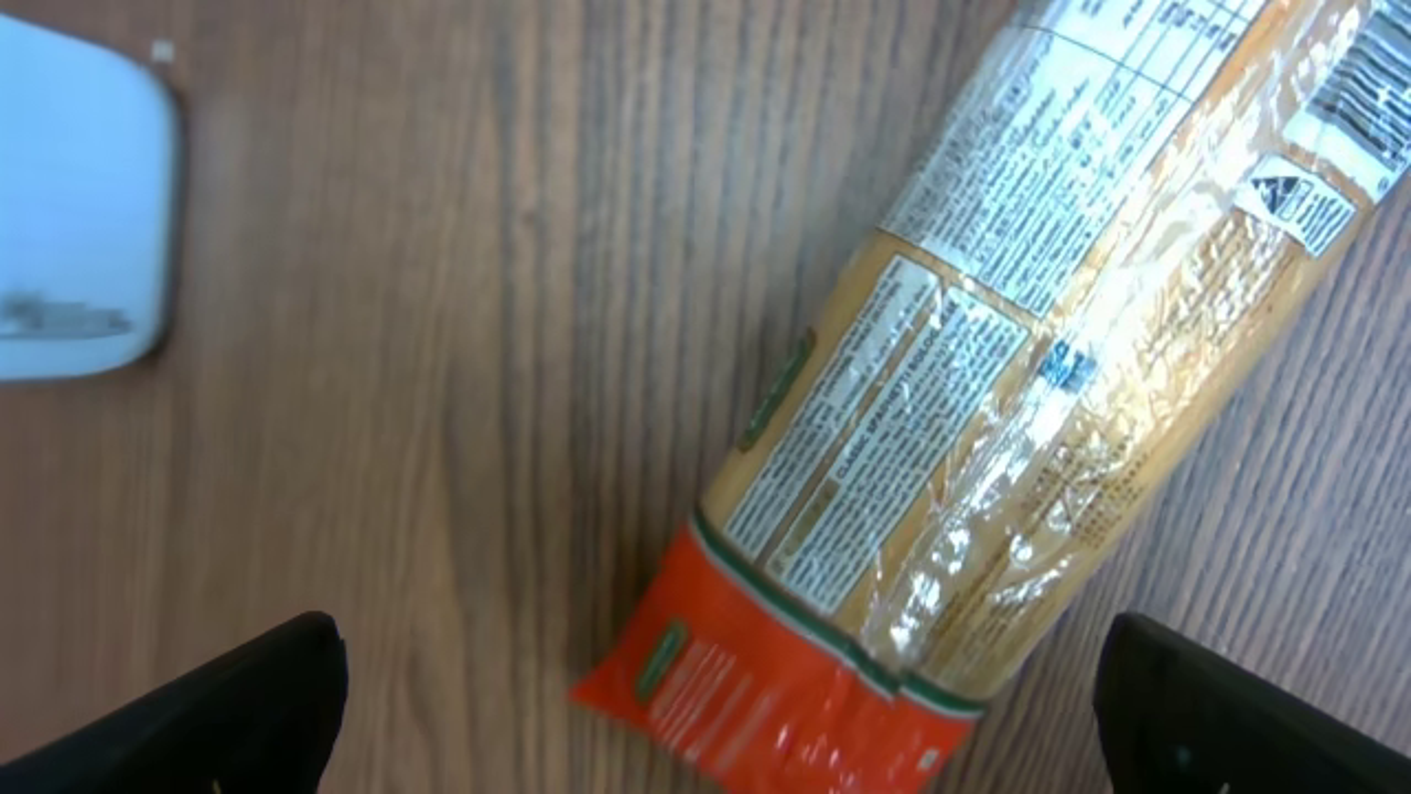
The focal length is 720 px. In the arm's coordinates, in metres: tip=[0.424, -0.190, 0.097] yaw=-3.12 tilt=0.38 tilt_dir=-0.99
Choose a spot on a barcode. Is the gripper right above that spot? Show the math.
Barcode: pixel (1359, 102)
Going straight down, the gripper lands at: (767, 511)
Error right in the picture ≈ 0.107 m
Error up in the picture ≈ 0.083 m
Picture right, in the arm's axes = (cos(yaw), sin(yaw)) = (cos(-3.12), sin(-3.12)) = (-1.000, -0.022)
Picture up, in the arm's axes = (-sin(yaw), cos(yaw)) = (0.022, -1.000)
Move = error right · picture right + error up · picture up = 0.107 · (-1.000, -0.022) + 0.083 · (0.022, -1.000) = (-0.105, -0.085) m
New position = tip + move = (0.424, -0.190) + (-0.105, -0.085) = (0.319, -0.275) m
Distance to move = √((-0.105)² + (-0.085)²) = 0.135 m
Lined up (within 0.02 m)? 0.135 ≥ 0.02, so no
